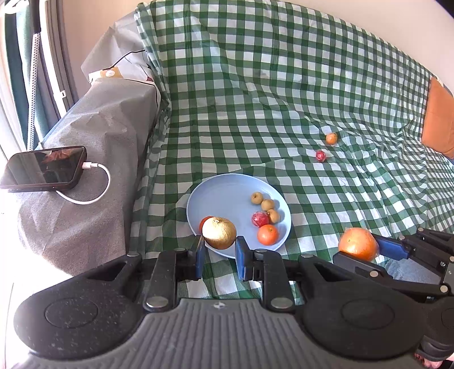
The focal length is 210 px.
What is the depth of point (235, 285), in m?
0.300
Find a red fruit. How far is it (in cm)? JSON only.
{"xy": [259, 219], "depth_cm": 36.1}
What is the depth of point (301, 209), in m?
0.415
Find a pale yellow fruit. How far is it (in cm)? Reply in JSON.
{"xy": [218, 231], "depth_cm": 13.7}
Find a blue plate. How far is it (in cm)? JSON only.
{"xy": [223, 195], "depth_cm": 41.6}
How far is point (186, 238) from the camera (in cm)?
34.6
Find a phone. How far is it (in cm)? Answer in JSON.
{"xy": [49, 169], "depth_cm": 21.1}
